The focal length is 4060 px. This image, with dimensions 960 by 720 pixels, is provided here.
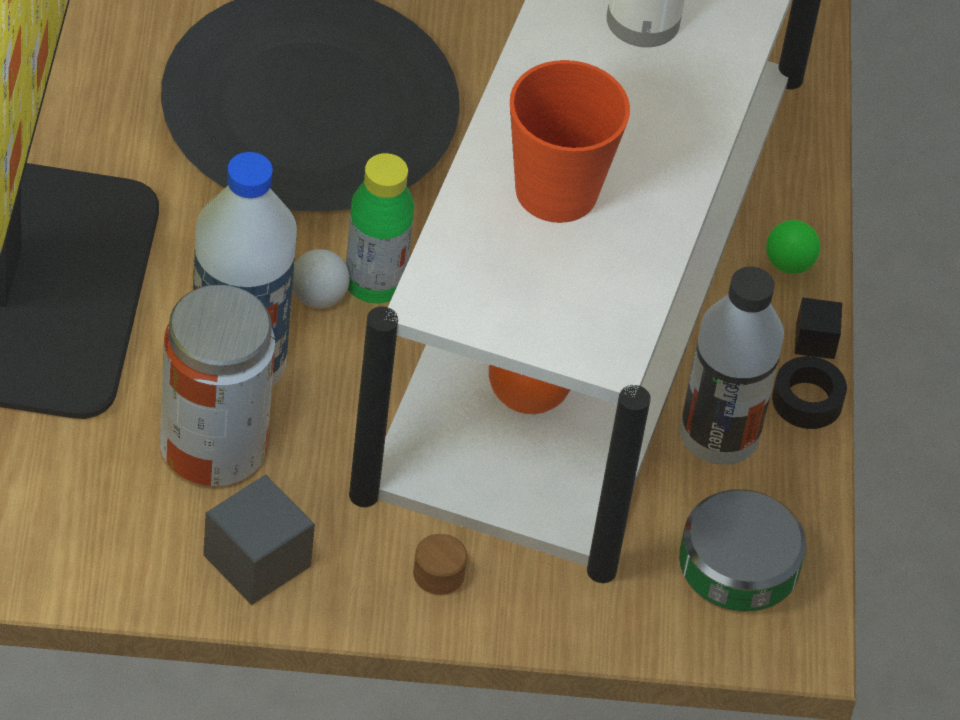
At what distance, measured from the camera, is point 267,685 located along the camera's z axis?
11.710 ft

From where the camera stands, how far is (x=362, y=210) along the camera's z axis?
9.426 feet

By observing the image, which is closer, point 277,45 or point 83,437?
point 83,437

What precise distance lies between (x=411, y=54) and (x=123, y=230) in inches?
11.01

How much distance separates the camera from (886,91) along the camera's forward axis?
160.12 inches

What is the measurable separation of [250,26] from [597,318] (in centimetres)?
51.5

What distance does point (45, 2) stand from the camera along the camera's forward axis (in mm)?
2778

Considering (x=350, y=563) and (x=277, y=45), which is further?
(x=277, y=45)

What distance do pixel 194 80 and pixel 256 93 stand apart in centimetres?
4.8

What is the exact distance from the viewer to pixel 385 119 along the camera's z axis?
3.045m

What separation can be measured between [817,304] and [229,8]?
0.513 meters

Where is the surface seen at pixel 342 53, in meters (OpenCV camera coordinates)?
(-0.105, -0.233, 3.082)

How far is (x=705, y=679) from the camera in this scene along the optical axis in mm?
2764

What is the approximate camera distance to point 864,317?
3.885m

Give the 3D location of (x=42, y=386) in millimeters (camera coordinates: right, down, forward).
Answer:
(-308, 19, 2857)

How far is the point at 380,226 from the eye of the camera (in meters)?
2.873

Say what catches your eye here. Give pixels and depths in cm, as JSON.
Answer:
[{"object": "can", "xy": [742, 550], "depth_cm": 279.0}]
